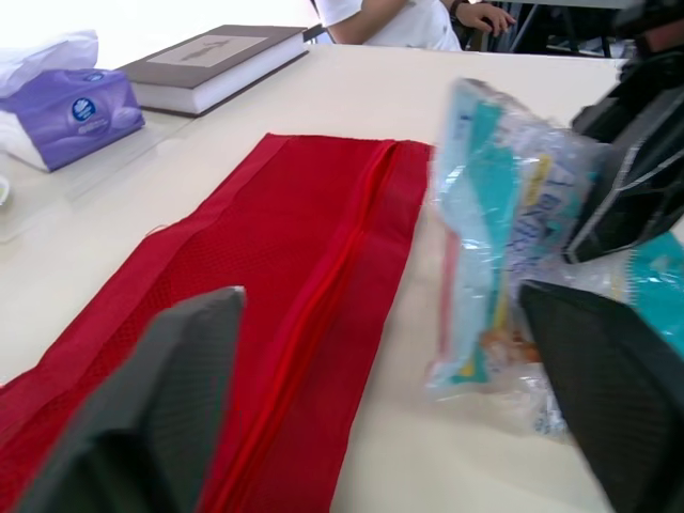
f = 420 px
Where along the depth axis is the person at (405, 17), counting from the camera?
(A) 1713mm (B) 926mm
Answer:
(B) 926mm
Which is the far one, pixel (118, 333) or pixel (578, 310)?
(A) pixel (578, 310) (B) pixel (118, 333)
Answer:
(B) pixel (118, 333)
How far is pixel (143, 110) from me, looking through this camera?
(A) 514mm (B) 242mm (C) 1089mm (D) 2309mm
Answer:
(A) 514mm
